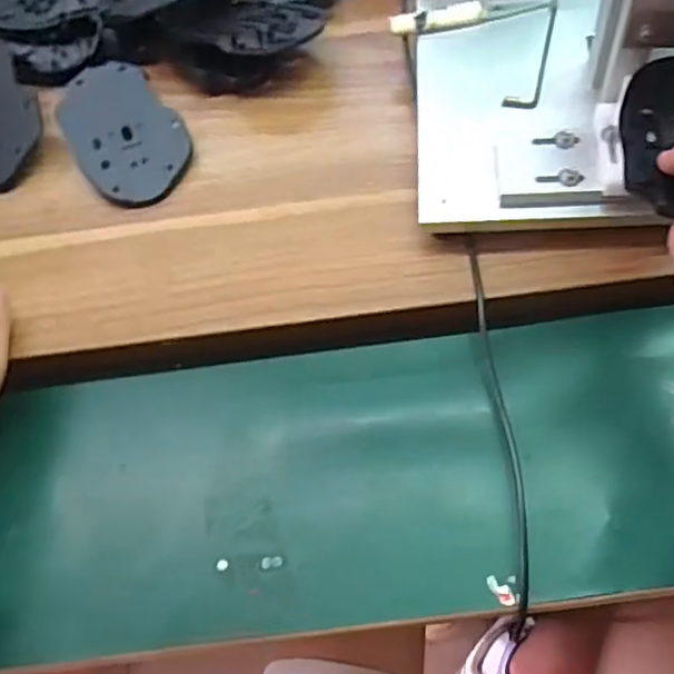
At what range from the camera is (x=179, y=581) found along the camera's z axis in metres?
0.366

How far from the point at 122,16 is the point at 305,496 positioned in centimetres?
38.4

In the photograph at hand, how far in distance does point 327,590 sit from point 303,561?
0.022 meters

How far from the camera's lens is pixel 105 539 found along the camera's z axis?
38.6 centimetres

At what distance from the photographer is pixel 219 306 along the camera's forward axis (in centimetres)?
42.9

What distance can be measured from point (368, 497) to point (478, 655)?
63.2cm

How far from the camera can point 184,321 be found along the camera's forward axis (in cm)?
42.9

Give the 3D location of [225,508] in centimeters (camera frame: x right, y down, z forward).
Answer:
(-6.6, 10.3, 38.3)

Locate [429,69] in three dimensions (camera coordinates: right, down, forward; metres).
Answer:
(0.066, -0.179, 0.469)

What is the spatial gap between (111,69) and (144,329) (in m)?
0.205

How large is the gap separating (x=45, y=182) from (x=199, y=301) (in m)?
0.153

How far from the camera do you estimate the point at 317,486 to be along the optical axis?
0.382 m

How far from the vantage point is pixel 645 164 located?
0.347 m

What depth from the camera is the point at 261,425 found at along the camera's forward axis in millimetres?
404

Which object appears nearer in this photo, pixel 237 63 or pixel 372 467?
pixel 372 467

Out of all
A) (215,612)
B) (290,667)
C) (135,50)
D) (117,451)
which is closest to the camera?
(215,612)

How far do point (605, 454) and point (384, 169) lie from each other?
0.801 ft

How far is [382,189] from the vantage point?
18.08 inches

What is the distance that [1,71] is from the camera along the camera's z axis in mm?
529

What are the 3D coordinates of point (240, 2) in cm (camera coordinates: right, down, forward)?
(-6.8, -24.4, 53.8)

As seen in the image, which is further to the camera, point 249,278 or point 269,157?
point 269,157

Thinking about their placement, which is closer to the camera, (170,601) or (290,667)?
(170,601)

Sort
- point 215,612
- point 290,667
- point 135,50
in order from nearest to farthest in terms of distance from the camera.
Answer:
point 215,612 < point 290,667 < point 135,50
